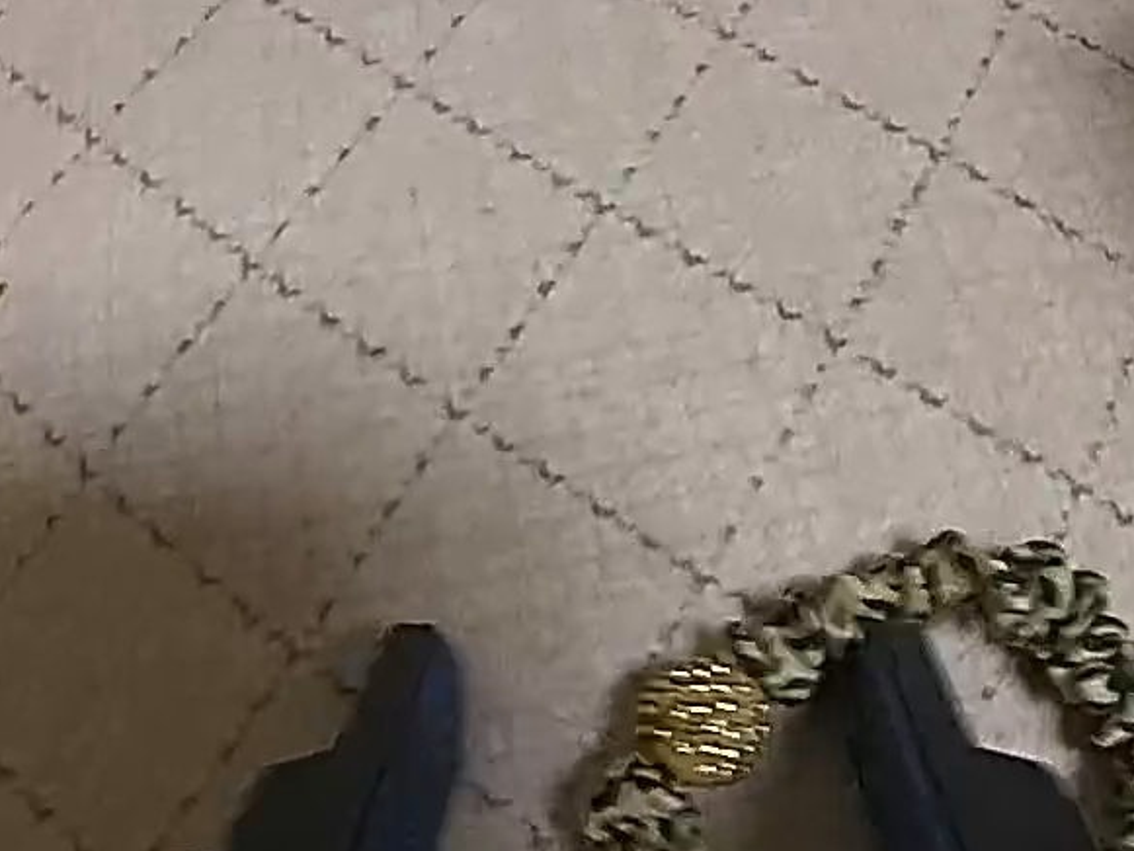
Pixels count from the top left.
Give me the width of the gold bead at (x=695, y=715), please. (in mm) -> 14 millimeters
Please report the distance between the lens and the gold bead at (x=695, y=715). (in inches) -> 4.7 inches
